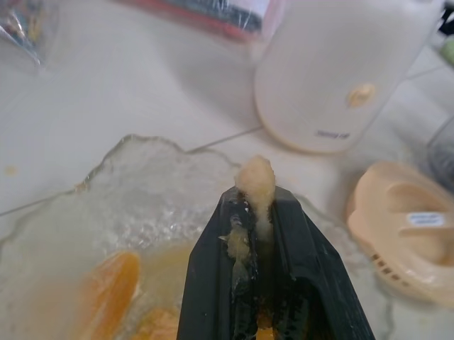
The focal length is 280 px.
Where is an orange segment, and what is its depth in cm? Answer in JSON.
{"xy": [109, 287], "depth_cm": 16.2}
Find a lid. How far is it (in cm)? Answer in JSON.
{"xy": [402, 216], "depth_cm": 24.4}
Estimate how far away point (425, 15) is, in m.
0.20
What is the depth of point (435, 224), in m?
0.25
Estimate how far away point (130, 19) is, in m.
0.37
